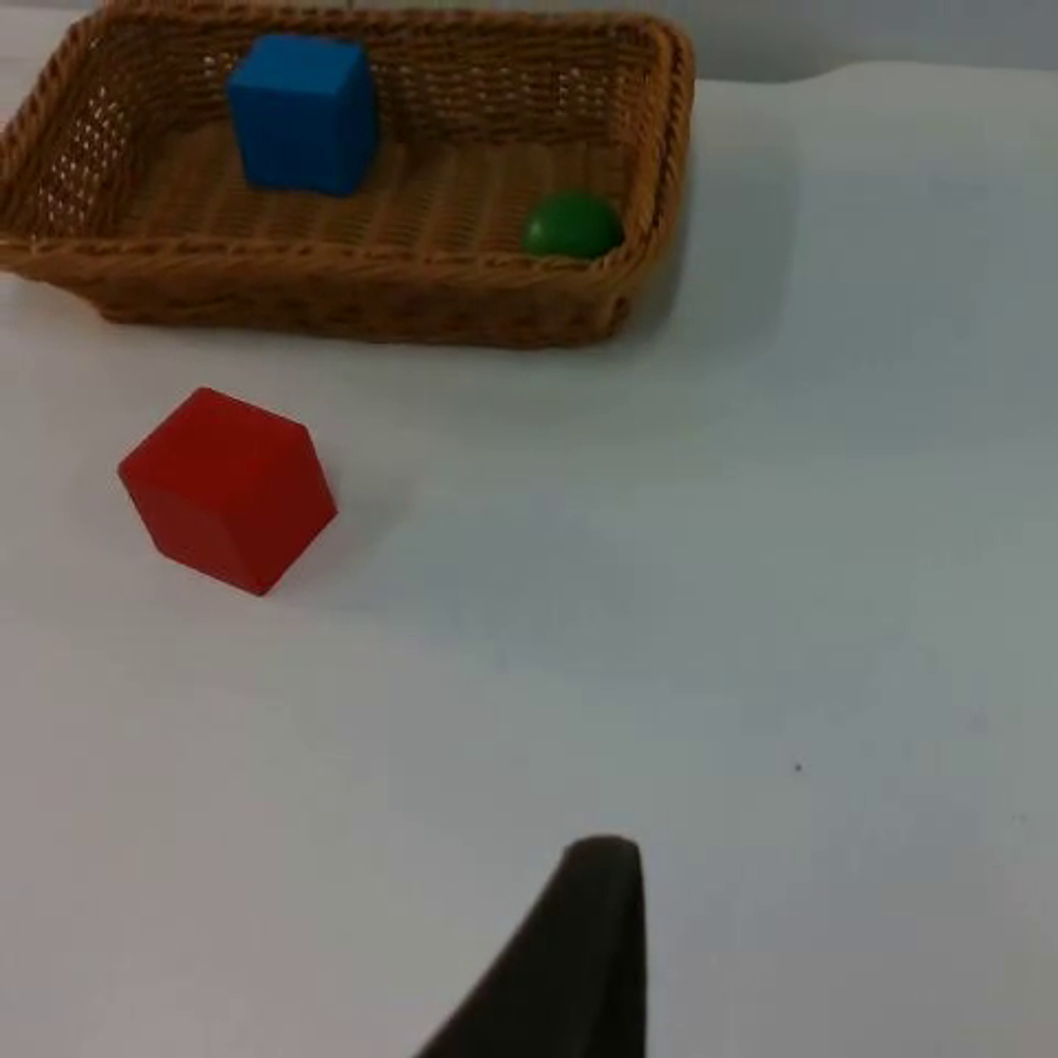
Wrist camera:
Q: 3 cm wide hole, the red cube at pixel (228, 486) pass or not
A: No
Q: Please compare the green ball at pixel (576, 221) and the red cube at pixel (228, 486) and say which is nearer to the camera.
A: The red cube
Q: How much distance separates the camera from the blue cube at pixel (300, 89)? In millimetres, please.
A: 602 mm
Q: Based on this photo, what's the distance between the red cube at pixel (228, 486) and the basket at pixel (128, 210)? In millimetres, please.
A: 246 mm
